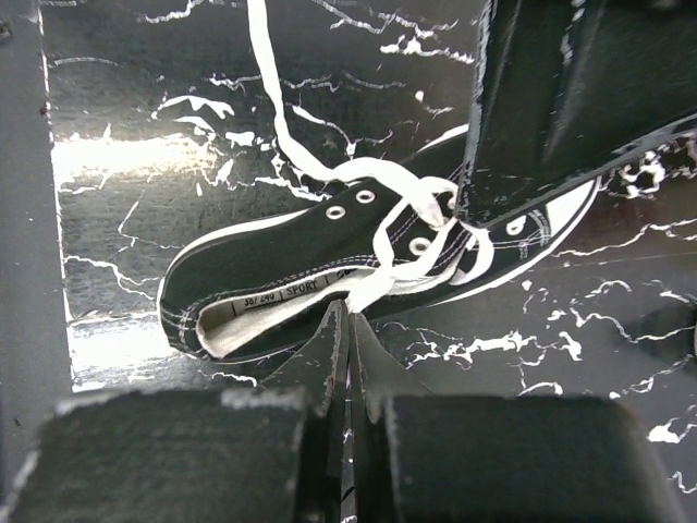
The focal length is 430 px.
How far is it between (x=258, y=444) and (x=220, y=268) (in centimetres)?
14.0

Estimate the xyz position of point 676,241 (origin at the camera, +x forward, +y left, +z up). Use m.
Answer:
(0.316, -0.243, 0.019)

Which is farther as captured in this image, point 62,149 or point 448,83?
point 448,83

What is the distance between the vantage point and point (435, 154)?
0.23 m

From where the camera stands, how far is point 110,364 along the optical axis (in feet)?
0.66

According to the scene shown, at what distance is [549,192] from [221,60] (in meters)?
0.18

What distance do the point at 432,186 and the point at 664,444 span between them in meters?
0.17

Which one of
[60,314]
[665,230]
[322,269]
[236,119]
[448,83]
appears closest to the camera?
[322,269]

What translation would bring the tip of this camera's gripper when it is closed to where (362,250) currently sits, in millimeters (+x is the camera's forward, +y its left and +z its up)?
(29, -6, 26)

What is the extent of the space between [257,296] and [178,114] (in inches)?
4.53

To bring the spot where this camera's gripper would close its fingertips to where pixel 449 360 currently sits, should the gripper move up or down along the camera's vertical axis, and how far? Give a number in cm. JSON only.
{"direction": "down", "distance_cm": 3.6}

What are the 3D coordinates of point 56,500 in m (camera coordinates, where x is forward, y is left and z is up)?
(0.029, 0.021, -0.016)

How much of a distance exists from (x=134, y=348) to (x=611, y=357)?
29.7 cm

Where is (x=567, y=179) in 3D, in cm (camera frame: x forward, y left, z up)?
(12.3, -6.2, 2.5)

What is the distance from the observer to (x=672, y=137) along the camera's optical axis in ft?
0.33

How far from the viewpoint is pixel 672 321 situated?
0.31 metres

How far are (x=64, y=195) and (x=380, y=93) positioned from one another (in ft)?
0.57

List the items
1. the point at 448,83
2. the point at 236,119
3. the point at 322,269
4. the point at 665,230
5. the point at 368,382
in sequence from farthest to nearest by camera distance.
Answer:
the point at 665,230, the point at 448,83, the point at 236,119, the point at 322,269, the point at 368,382

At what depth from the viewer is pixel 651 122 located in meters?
0.10

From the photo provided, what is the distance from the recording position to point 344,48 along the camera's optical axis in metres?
0.25

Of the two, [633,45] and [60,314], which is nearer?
[633,45]

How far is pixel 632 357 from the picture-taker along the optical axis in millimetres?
296

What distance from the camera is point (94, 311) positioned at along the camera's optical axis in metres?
0.20

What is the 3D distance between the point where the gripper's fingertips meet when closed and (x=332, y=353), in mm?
47

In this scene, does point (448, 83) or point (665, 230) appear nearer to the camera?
point (448, 83)

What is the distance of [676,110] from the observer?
0.331 feet

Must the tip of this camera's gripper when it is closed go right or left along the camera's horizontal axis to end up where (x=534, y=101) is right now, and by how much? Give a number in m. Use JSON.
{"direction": "right", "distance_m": 0.052}
